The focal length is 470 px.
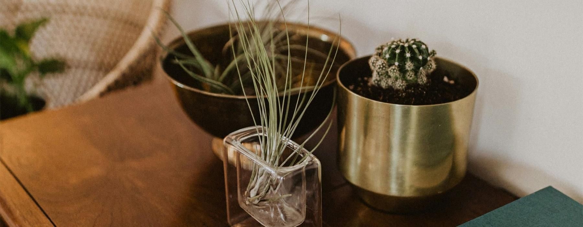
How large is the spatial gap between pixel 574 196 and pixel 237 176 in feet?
1.40

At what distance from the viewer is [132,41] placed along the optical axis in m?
1.45

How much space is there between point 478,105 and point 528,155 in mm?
94

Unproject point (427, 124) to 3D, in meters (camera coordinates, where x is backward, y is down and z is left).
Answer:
(-0.52, 0.01, -0.15)

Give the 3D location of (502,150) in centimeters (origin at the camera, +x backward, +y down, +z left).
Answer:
(-65, 5, -30)

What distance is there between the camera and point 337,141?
0.62 meters

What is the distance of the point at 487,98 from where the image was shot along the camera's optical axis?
64cm

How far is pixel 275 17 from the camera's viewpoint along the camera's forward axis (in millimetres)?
945

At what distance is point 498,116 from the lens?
0.64m

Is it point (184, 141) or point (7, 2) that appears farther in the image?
point (7, 2)

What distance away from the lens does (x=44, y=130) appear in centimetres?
85

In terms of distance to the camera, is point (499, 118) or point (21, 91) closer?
point (499, 118)

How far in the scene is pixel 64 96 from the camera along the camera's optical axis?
1410 mm

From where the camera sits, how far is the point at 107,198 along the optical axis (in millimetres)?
660

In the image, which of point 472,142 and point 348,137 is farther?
point 472,142

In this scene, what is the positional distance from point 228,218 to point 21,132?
0.48 meters

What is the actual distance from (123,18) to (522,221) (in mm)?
1249

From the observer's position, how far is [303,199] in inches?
21.0

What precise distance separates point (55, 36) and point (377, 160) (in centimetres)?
118

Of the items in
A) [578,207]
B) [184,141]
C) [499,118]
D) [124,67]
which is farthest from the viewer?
[124,67]

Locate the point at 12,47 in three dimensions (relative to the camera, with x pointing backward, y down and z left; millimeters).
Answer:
(-1314, -185, 787)

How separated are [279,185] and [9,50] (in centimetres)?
115

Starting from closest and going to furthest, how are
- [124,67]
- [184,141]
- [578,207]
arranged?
[578,207]
[184,141]
[124,67]
